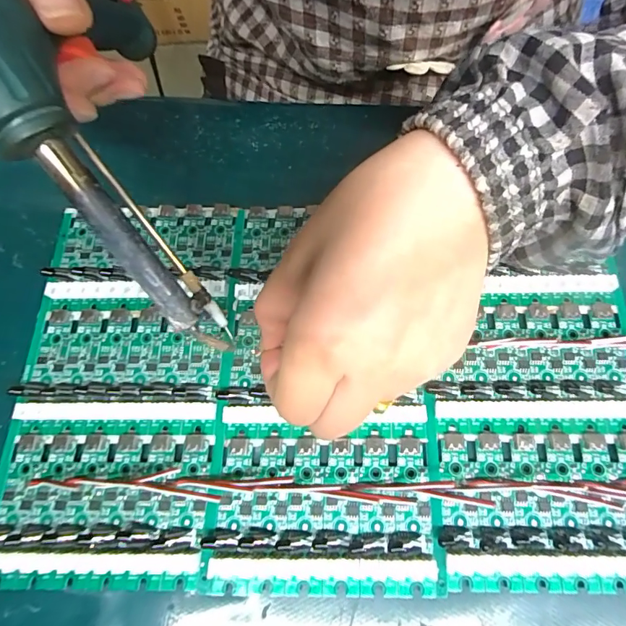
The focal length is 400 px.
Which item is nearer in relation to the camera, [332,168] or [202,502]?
[202,502]

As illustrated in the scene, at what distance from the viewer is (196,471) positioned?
0.635 feet

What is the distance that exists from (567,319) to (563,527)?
96 mm

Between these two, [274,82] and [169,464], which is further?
[274,82]

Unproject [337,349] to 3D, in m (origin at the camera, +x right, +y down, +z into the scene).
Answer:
(0.009, 0.012, 0.132)

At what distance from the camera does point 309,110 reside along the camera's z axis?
255 mm

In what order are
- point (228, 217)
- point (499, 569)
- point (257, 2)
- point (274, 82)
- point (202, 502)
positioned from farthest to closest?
point (274, 82) > point (257, 2) > point (228, 217) > point (202, 502) > point (499, 569)

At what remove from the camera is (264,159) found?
9.81 inches

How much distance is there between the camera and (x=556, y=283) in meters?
0.20

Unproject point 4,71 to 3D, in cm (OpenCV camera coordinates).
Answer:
(-9.7, -7.6, 13.4)

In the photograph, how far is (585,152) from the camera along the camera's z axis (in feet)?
0.43

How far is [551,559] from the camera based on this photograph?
0.16 m

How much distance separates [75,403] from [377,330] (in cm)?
15.9

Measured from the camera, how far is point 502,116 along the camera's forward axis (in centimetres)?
13.3

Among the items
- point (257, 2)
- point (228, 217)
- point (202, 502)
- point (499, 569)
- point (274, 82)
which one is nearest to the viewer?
point (499, 569)

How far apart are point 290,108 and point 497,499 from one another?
0.25 m

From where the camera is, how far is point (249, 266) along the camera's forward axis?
225 millimetres

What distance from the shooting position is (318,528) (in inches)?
7.14

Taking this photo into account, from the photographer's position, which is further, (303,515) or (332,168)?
(332,168)

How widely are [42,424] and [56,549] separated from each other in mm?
57

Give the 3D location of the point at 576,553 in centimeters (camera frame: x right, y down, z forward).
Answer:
(11.1, 10.1, 16.2)

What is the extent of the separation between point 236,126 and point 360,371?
19.4cm

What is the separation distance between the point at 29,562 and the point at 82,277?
134 millimetres
